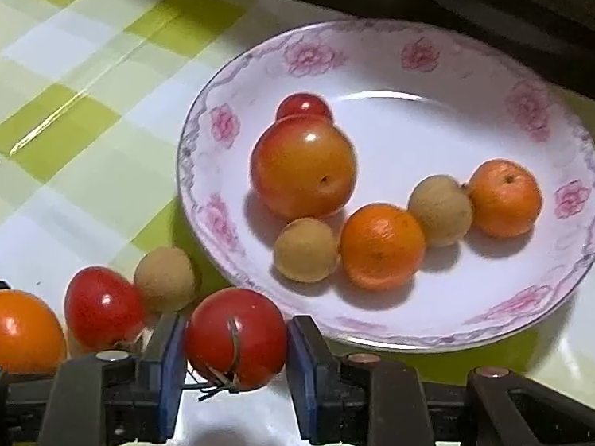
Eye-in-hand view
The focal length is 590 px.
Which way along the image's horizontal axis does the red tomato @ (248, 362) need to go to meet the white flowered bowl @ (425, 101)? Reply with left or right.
right
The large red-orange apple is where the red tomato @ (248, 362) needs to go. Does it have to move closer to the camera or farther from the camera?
farther
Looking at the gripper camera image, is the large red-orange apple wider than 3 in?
no
